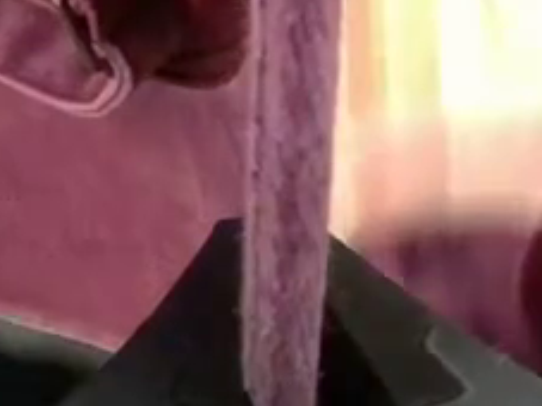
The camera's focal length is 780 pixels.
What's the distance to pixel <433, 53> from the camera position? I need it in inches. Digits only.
24.6
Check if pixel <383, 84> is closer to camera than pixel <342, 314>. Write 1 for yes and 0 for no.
0
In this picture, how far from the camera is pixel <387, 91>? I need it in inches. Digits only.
24.9
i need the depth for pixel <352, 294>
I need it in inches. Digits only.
3.2
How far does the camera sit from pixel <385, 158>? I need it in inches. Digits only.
24.3
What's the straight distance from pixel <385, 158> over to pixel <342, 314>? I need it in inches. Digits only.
21.5
